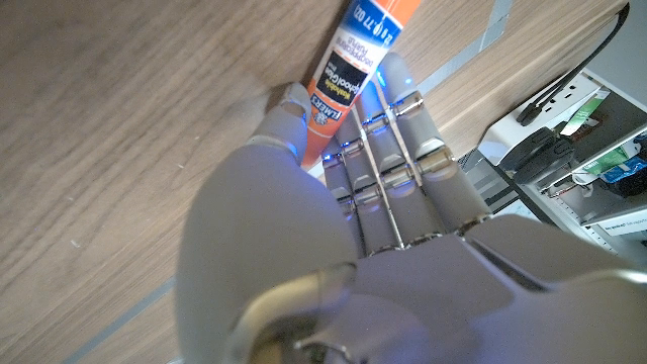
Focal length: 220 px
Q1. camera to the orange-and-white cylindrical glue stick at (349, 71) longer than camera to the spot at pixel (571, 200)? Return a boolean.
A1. false

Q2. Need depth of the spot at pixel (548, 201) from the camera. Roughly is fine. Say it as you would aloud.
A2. one hundred sixty centimetres

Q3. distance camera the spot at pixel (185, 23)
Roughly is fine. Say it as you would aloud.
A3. nine centimetres

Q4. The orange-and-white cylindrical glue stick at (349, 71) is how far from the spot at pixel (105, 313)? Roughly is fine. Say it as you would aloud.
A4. thirty centimetres

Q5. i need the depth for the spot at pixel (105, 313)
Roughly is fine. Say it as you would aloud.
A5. twenty-two centimetres

